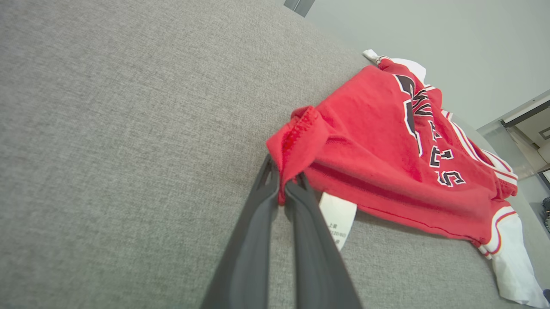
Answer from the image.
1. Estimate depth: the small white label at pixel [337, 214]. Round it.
That's 13 centimetres.
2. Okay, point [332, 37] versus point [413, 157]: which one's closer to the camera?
Point [413, 157] is closest.
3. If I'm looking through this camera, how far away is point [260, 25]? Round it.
The camera is 23 centimetres from point [260, 25].
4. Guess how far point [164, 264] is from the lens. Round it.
About 10 centimetres from the camera.
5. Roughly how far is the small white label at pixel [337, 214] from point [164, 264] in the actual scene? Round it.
roughly 10 centimetres
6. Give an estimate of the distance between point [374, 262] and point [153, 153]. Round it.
approx 16 centimetres
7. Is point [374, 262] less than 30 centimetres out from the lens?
yes
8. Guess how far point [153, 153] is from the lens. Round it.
Approximately 11 centimetres.
